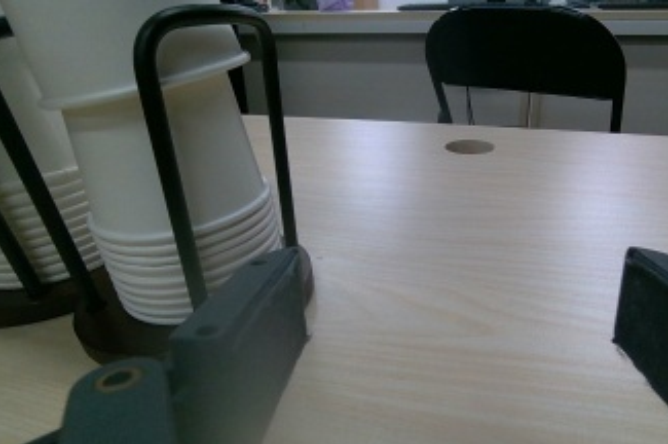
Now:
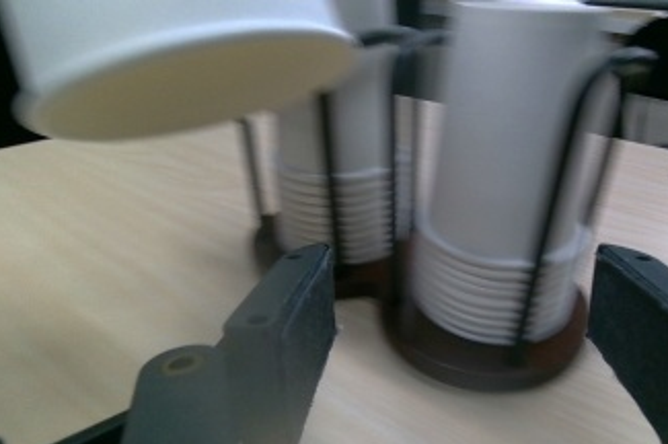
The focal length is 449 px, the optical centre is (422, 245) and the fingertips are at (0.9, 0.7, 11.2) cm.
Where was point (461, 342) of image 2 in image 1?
[155, 329]
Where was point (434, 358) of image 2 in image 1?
[122, 353]
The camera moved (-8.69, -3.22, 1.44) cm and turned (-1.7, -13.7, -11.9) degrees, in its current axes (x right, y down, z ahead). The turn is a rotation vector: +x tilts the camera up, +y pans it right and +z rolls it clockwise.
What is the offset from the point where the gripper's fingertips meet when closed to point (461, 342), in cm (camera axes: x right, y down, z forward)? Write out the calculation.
Same point in image 1: (155, 329)
Lens distortion: small
Corrected for the turn = (155, 329) rotated by (1.7, 13.7, 11.9) degrees = (276, 267)
Disparity in x = 276 - 461 = -185 px
Pixels from centre = 276 - 422 = -146 px
Depth = (focal length * move right - pixels from centre * move ahead) / disparity = (449 * (-8.69) - (-146) * 1.44) / (-185) = (-3901.81 - (-210.24)) / (-185) = -3691.57 / (-185) = 20.0 cm
Right of the camera = (x - centre x) * depth / focal length = (461 - 422) * 20.0 / 449 = 1.7 cm
Down from the camera = (y - centre y) * depth / focal length = (342 - 245) * 20.0 / 449 = 4.3 cm
From the fingertips = (right, down, depth) - fingertips = (1.7, 4.3, 20.0) - (0.9, 0.7, 11.2) = (0.8, 3.6, 8.8) cm
Is that point where the fingertips would close? no
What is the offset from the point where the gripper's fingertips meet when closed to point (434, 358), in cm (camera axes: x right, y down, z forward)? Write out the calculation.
Same point in image 1: (122, 353)
Lens distortion: small
Corrected for the turn = (122, 353) rotated by (1.7, 13.7, 11.9) degrees = (247, 281)
Disparity in x = 247 - 434 = -187 px
Pixels from centre = 247 - 422 = -175 px
Depth = (focal length * move right - pixels from centre * move ahead) / disparity = (449 * (-8.69) - (-175) * 1.44) / (-187) = (-3901.81 - (-252)) / (-187) = -3649.81 / (-187) = 19.5 cm
Right of the camera = (x - centre x) * depth / focal length = (434 - 422) * 19.5 / 449 = 0.5 cm
Down from the camera = (y - centre y) * depth / focal length = (358 - 245) * 19.5 / 449 = 4.9 cm
From the fingertips = (right, down, depth) - fingertips = (0.5, 4.9, 19.5) - (0.9, 0.7, 11.2) = (-0.4, 4.2, 8.3) cm
Is that point where the fingertips would close? no
